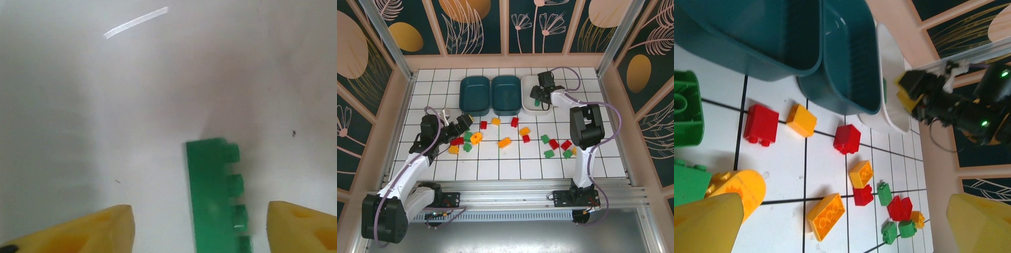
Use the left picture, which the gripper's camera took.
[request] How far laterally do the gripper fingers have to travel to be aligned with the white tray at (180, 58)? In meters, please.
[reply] 0.010 m left
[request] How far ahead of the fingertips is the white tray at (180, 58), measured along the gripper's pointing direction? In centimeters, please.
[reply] 9.7 cm
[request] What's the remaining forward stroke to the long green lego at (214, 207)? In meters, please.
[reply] 0.028 m
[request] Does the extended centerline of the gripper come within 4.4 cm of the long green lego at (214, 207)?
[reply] yep
